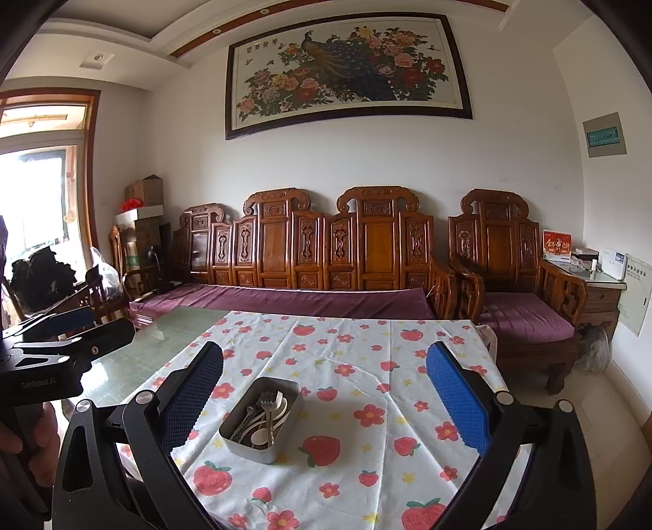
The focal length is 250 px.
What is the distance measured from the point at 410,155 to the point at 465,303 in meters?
0.97

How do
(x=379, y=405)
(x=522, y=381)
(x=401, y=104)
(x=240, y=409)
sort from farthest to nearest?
(x=401, y=104) → (x=522, y=381) → (x=379, y=405) → (x=240, y=409)

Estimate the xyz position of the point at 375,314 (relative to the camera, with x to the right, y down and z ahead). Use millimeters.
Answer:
(246, 193, 1199)

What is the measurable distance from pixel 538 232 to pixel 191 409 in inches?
74.60

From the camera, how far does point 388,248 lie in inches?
59.31

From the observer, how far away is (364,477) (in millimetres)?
334

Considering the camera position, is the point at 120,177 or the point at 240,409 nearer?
the point at 240,409

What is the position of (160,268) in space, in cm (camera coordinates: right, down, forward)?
(-134.5, -5.2, 174.9)

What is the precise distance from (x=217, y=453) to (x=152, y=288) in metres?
1.80

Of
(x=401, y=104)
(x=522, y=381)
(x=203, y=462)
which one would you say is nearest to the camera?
(x=203, y=462)

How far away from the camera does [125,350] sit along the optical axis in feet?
2.36

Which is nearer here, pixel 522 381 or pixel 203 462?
pixel 203 462

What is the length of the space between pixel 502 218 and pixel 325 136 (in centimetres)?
128.6

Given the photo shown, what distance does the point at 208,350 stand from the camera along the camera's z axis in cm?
9.8

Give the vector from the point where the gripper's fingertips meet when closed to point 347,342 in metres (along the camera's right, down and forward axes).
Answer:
(0.074, 0.182, 0.665)

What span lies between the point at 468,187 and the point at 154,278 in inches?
95.56

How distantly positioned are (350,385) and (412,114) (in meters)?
1.57

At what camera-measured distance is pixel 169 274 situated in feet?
6.29

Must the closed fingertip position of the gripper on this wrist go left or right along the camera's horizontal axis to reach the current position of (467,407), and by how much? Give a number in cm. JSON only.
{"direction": "right", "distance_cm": 5.0}

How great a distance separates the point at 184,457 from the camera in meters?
0.35

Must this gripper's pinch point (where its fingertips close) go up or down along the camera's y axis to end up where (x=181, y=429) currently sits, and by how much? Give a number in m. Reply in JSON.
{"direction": "down", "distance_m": 0.020}

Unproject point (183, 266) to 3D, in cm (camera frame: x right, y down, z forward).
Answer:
(-122.2, -7.2, 192.9)

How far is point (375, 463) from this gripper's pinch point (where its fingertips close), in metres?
0.40

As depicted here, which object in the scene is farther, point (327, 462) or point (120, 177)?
point (120, 177)

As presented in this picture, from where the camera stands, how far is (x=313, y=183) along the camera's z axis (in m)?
1.61

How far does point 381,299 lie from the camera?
4.479 ft

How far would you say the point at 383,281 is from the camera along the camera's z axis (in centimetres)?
152.2
